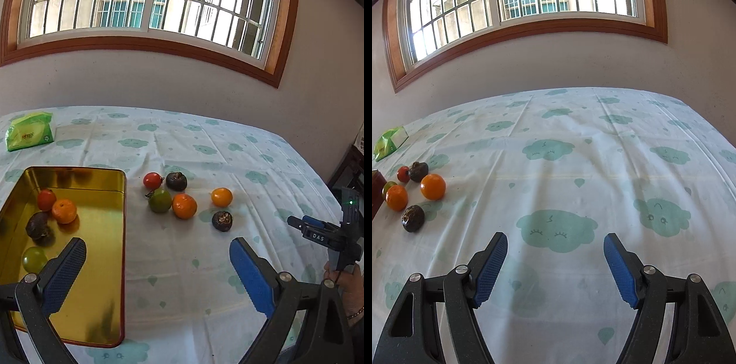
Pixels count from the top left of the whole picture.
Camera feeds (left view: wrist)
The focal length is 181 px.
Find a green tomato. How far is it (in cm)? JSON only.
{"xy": [159, 200], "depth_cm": 27.1}
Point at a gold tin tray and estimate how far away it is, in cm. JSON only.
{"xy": [103, 252], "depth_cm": 22.1}
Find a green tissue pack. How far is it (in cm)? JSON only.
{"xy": [30, 135], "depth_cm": 34.5}
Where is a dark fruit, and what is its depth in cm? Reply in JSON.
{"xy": [222, 220], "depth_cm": 26.8}
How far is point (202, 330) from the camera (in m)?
0.16
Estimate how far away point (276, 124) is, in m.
0.92
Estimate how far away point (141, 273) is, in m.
0.21
